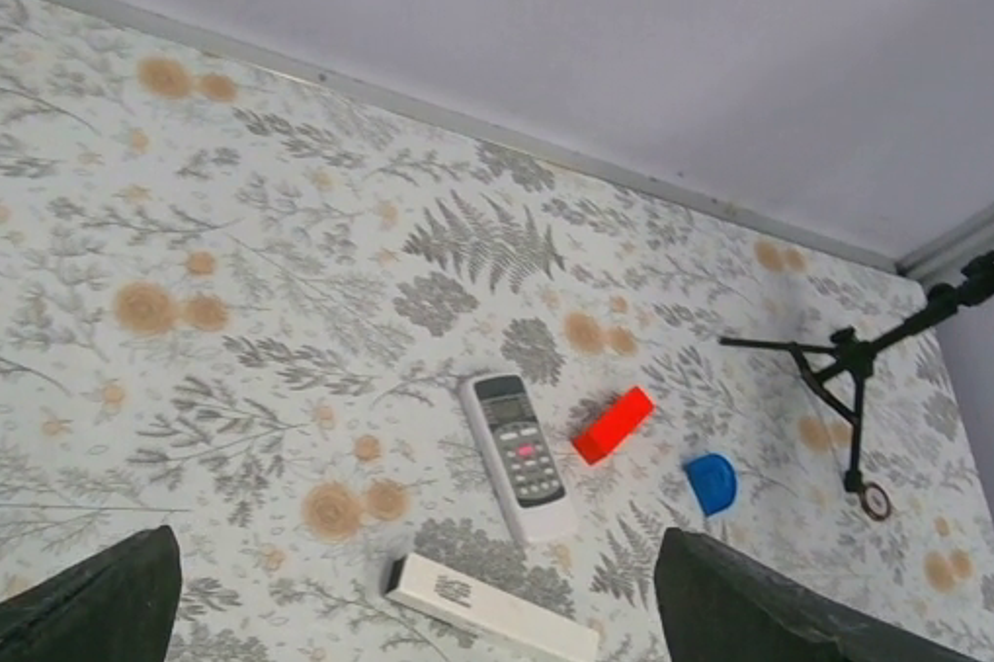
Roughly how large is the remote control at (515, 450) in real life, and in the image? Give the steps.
Actual span ≈ 12.8 cm
Endpoints: (487, 376), (548, 537)
Span in the image = √((548 - 487)² + (537 - 376)²) = 172 px
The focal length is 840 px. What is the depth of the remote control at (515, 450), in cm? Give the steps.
Depth = focal length × actual span / span in the image = 840 × 12.8 / 172 = 62.5 cm
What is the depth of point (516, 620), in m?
0.56
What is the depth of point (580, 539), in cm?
63.6
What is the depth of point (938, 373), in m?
0.93
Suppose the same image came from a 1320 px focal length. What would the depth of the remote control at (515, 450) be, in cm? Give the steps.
Depth = focal length × actual span / span in the image = 1320 × 12.8 / 172 = 98.2 cm
